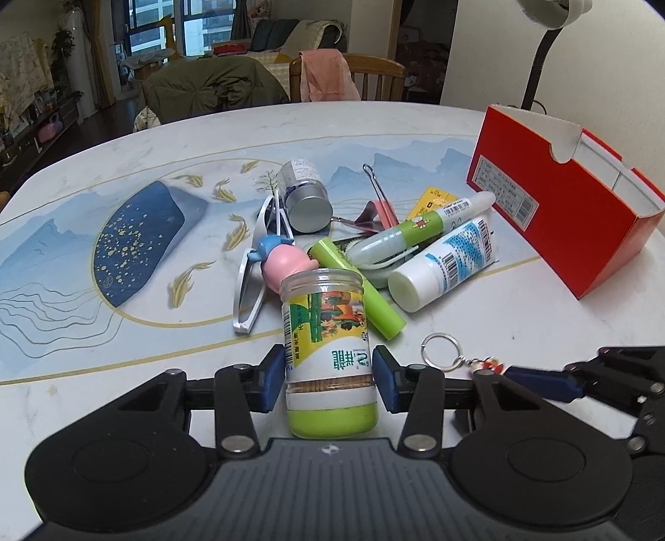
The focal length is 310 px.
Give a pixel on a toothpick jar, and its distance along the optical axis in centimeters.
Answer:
(326, 333), 13.2 centimeters

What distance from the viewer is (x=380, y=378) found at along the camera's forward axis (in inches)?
4.72

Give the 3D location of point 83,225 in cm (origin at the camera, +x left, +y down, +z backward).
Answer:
(28.6, -6.0, -27.5)

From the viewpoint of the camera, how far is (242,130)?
1.425 feet

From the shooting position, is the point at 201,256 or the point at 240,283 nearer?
the point at 240,283

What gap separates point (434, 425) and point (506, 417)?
0.02 metres

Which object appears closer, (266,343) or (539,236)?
(266,343)

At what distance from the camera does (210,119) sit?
473 millimetres

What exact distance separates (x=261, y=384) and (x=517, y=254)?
284 mm

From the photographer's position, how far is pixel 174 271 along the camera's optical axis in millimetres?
238

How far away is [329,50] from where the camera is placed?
912 mm

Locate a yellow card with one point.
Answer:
[432, 202]

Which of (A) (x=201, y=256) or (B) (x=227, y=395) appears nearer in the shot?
(B) (x=227, y=395)

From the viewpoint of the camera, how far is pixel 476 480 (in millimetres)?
45

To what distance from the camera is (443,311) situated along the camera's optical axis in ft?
0.74

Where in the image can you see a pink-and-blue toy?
[283, 258]

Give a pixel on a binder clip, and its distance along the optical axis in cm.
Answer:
[376,208], 24.8 cm

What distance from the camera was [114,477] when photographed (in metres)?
0.04

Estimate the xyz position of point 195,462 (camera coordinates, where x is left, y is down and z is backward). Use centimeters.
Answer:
(2.7, 3.7, -5.0)

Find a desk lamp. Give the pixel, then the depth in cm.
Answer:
[540, 54], 43.6 cm

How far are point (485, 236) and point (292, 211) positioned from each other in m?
0.17

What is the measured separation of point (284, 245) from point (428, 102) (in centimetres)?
362.3
